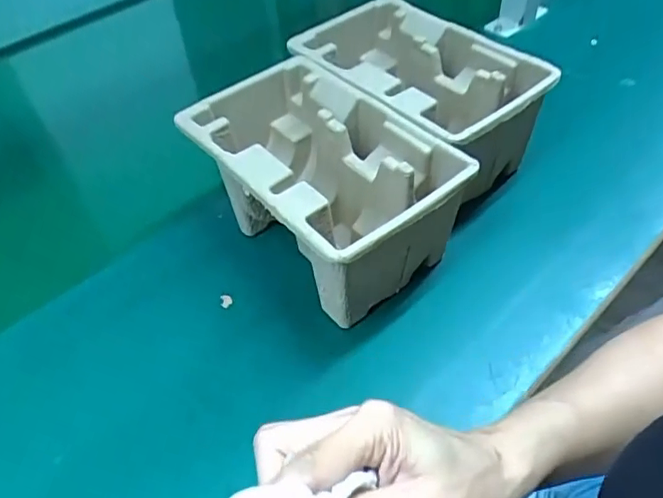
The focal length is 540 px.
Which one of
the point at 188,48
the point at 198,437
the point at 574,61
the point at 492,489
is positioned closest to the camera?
the point at 492,489

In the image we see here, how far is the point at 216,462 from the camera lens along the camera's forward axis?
374 mm

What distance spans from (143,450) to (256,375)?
96mm

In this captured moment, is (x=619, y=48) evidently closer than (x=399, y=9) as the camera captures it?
No

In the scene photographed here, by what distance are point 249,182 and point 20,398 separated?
9.63 inches

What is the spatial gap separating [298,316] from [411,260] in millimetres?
105

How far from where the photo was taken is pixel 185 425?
15.65 inches

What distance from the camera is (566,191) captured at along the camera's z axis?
55.6cm

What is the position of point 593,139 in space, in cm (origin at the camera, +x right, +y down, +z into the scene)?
(29.4, -12.3, 60.9)

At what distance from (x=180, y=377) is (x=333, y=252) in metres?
0.175

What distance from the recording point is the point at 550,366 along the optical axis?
1.359ft

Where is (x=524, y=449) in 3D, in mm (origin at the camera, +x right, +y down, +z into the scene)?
(97, 100, 270)

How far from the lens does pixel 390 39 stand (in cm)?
57.0

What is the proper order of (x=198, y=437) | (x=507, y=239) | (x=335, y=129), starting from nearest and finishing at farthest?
(x=198, y=437) → (x=335, y=129) → (x=507, y=239)

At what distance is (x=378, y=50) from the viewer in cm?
58.6

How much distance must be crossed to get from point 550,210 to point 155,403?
40.4cm

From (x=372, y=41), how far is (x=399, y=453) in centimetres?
46.5

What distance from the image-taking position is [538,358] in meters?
0.417

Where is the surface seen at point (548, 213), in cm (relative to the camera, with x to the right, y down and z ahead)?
(21.3, -3.5, 53.2)

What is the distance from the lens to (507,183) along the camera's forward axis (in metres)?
0.545

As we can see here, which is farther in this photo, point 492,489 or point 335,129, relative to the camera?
point 335,129

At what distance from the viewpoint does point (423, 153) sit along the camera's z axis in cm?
42.9
